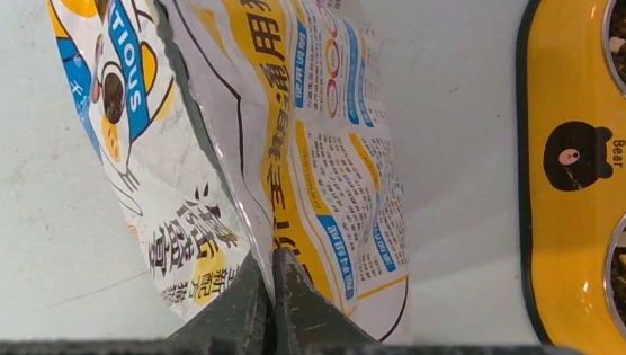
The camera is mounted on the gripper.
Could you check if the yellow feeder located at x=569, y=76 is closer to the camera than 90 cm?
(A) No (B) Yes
B
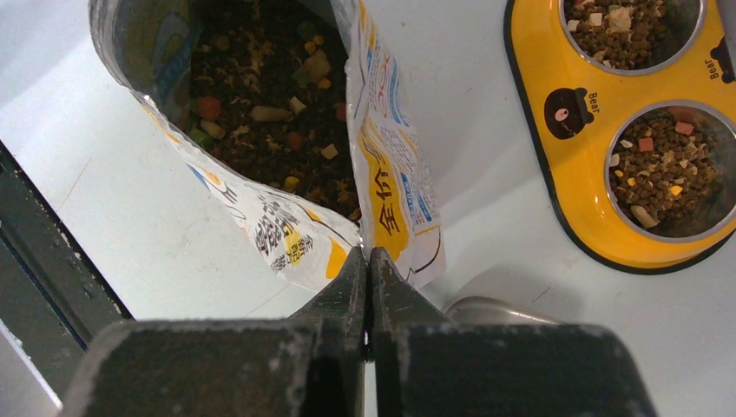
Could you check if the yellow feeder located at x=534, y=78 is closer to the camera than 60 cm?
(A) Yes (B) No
A
